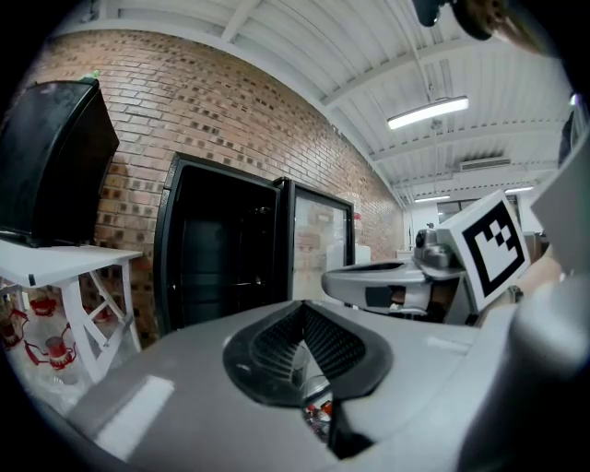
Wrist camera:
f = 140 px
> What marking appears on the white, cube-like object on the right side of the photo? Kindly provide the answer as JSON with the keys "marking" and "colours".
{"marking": "square fiducial marker with a blocky pattern", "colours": ["black", "white"]}
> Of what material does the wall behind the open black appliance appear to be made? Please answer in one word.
Brick
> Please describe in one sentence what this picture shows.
A wide-angle view from a gripper shows an indoor room with an open black cabinet-like appliance against a wall, a white table to the left, and a second gripper-like device bearing a printed marker to the right.
> Could you estimate how far the surface at column 343, row 139 is from the camera? Use a full sentence.
From the lens, the surface at column 343, row 139 is about 1.72 meters away.
> What's the 3D distance the surface at column 364, row 139 to the fridge @ column 222, row 249? Use a full sentence.
The 3D distance between the surface at column 364, row 139 and the fridge @ column 222, row 249 comes to 3.00 meters.
